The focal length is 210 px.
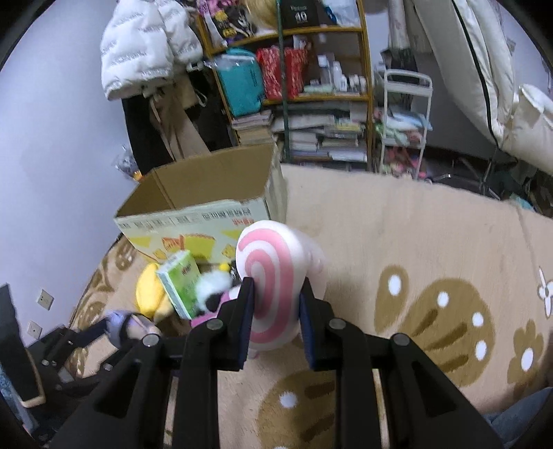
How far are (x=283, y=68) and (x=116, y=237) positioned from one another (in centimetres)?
126.1

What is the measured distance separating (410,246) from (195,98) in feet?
3.633

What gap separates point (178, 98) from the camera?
2.731ft

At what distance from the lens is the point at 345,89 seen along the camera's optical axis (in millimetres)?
779

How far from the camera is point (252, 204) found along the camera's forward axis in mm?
221

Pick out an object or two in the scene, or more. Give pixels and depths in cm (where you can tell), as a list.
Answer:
- black-and-white plush (212,290): 24.6 cm
- white jacket (149,45)
- pink swirl (272,272): 11.5 cm
- open cardboard box (194,214): 23.6 cm
- white rack (404,124): 65.6 cm

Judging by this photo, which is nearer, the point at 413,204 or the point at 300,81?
the point at 413,204

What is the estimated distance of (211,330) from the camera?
0.071 meters

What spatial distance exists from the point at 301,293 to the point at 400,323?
189mm

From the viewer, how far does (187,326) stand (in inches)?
10.11

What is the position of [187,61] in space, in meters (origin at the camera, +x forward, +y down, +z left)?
(0.642, -0.718, 0.375)

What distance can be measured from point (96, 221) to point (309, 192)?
3.849ft

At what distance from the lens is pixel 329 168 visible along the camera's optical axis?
1073mm

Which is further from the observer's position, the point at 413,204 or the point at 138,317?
the point at 413,204

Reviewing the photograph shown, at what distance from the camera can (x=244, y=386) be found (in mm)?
198

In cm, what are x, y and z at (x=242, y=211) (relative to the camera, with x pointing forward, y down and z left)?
(22.8, -1.9, 3.6)

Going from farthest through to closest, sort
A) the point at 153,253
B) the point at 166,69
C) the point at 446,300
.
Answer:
the point at 166,69, the point at 153,253, the point at 446,300

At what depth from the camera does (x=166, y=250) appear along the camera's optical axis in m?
0.301
